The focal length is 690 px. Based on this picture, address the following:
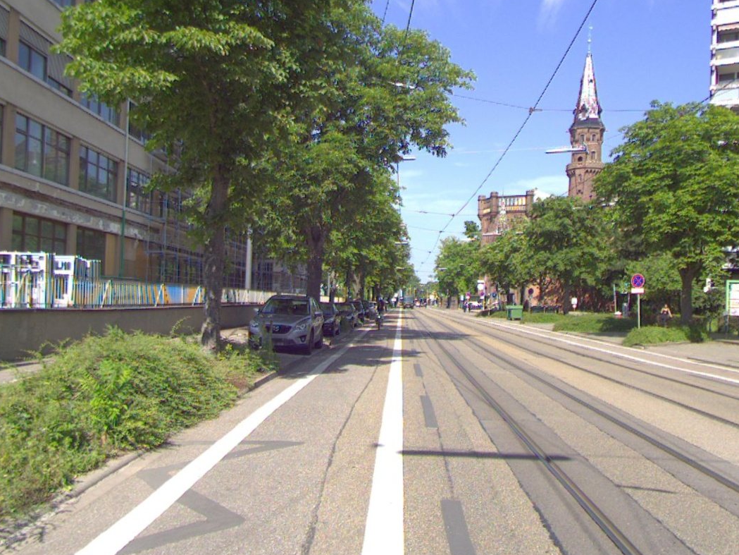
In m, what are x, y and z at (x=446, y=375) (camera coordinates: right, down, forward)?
(1.38, 1.69, 12.49)

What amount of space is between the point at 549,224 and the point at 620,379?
47.6 m

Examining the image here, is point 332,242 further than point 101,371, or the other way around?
point 332,242

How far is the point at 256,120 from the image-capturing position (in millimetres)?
11770

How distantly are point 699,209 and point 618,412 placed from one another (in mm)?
23567

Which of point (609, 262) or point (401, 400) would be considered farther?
point (609, 262)

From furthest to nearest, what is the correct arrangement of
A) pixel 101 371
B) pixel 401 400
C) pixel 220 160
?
1. pixel 220 160
2. pixel 401 400
3. pixel 101 371

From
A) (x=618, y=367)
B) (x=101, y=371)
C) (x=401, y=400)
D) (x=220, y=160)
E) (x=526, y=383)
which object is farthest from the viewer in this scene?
(x=618, y=367)

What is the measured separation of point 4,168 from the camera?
2841 centimetres

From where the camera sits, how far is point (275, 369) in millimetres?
13390

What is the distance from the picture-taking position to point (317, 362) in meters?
14.8

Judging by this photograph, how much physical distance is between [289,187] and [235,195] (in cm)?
1025

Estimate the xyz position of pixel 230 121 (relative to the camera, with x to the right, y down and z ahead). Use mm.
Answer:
(-2508, -2671, 12349)

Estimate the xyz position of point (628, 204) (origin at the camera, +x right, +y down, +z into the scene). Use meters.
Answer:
(13.26, -3.62, 36.20)

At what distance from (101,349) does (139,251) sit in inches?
1490

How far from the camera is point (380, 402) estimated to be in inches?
363

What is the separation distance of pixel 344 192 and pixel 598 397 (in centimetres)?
1966

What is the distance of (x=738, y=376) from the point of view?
1441cm

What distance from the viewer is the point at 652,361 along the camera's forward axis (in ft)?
56.4

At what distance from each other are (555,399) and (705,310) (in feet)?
114

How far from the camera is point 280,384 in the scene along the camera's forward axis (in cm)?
1098

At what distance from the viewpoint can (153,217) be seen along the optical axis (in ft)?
152

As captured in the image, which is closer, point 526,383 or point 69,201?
point 526,383
